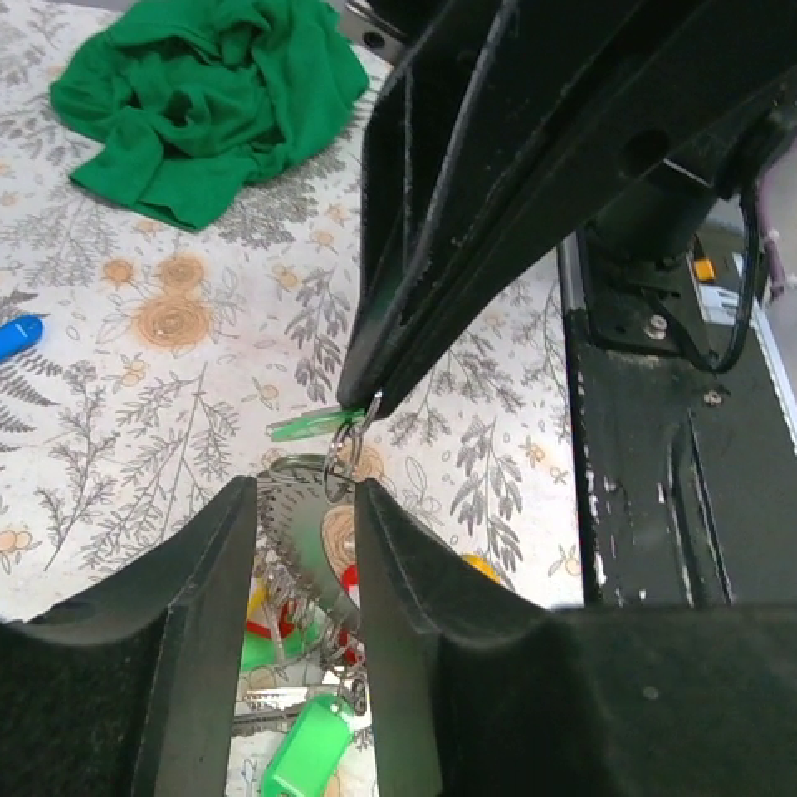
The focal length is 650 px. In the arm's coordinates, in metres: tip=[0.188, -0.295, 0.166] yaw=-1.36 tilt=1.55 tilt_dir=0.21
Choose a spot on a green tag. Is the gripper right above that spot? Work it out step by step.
Green tag: at (301, 771)
Where the gripper would land: (285, 678)
Offset right in the picture ≈ 0.007 m
Offset up in the picture ≈ -0.035 m
Picture right, in the arm's axes = (cos(yaw), sin(yaw)) = (cos(-1.36), sin(-1.36)) = (0.209, -0.978)
Picture up, in the arm's axes = (-sin(yaw), cos(yaw)) = (0.978, 0.209)
Move = offset right × picture right + offset up × picture up = 0.007 × (0.209, -0.978) + (-0.035) × (0.978, 0.209) = (-0.033, -0.014) m
Goal = tip + move = (0.188, -0.295) + (-0.033, -0.014) = (0.155, -0.309) m
Distance to move = √((-0.033)² + (-0.014)²) = 0.036 m
Lined up (within 0.02 m)? 0.036 ≥ 0.02, so no
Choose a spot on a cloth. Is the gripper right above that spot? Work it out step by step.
Cloth: at (205, 95)
Where the gripper would land: (285, 678)
Offset right in the picture ≈ -0.069 m
Offset up in the picture ≈ 0.369 m
Picture right, in the arm's axes = (cos(yaw), sin(yaw)) = (cos(-1.36), sin(-1.36)) = (0.209, -0.978)
Picture up, in the arm's axes = (-sin(yaw), cos(yaw)) = (0.978, 0.209)
Move = offset right × picture right + offset up × picture up = -0.069 × (0.209, -0.978) + 0.369 × (0.978, 0.209) = (0.346, 0.145) m
Goal = tip + move = (0.188, -0.295) + (0.346, 0.145) = (0.534, -0.150) m
Distance to move = √(0.346² + 0.145²) = 0.375 m
Lined up (within 0.02 m)? 0.375 ≥ 0.02, so no
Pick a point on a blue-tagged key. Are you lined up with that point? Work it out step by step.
Blue-tagged key: at (20, 332)
Where the gripper would land: (285, 678)
Offset right in the picture ≈ -0.155 m
Offset up in the picture ≈ 0.179 m
Picture right, in the arm's axes = (cos(yaw), sin(yaw)) = (cos(-1.36), sin(-1.36)) = (0.209, -0.978)
Picture up, in the arm's axes = (-sin(yaw), cos(yaw)) = (0.978, 0.209)
Move = offset right × picture right + offset up × picture up = -0.155 × (0.209, -0.978) + 0.179 × (0.978, 0.209) = (0.143, 0.189) m
Goal = tip + move = (0.188, -0.295) + (0.143, 0.189) = (0.331, -0.106) m
Distance to move = √(0.143² + 0.189²) = 0.237 m
Lined up (within 0.02 m)? 0.237 ≥ 0.02, so no
